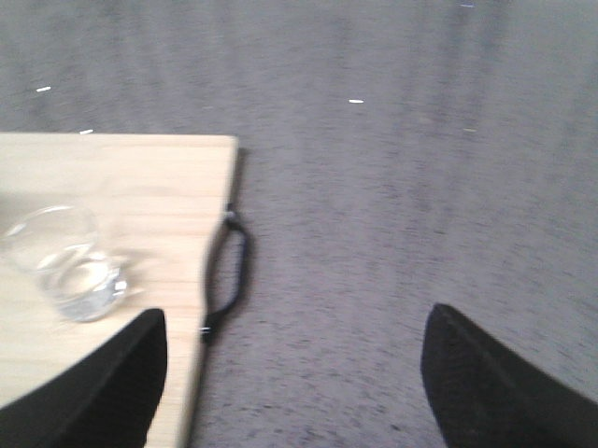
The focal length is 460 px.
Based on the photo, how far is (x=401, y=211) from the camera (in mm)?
364

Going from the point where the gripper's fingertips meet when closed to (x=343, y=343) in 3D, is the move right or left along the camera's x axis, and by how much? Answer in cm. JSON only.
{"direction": "right", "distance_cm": 2.5}

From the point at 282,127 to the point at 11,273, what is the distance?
0.825 ft

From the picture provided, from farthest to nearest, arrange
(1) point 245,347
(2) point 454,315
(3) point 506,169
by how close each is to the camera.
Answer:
(3) point 506,169, (1) point 245,347, (2) point 454,315

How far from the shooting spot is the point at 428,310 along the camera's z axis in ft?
0.998

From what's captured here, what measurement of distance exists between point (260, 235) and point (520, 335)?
190 mm

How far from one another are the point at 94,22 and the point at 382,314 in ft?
1.750

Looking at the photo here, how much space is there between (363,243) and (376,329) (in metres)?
0.071

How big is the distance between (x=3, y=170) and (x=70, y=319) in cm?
17.4

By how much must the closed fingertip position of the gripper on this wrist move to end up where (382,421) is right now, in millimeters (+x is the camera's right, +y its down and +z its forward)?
(44, 85, 141)

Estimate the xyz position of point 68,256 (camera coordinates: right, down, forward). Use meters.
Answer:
(-0.162, 0.029, 0.320)

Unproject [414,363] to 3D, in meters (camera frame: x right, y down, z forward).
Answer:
(0.068, 0.091, 0.280)

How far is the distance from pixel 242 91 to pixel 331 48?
5.06 inches

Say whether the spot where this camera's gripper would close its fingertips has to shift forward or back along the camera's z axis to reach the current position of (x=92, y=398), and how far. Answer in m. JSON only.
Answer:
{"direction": "back", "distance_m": 0.042}

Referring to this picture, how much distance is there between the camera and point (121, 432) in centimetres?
8.7

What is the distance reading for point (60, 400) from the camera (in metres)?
0.074

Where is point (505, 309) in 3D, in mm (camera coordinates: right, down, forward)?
(133, 63, 303)

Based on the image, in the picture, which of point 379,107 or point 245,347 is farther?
point 379,107

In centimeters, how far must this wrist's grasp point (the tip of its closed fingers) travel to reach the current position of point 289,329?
18.5

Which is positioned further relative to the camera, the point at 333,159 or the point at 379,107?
the point at 379,107

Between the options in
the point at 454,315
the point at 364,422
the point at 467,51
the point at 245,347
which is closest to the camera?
the point at 454,315

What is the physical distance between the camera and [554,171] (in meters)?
0.389

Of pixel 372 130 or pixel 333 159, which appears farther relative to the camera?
pixel 372 130

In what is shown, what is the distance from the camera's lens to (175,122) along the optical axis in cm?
44.9

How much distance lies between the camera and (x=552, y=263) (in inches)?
12.88

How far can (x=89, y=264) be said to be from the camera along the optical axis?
1.032ft

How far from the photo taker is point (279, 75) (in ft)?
1.646
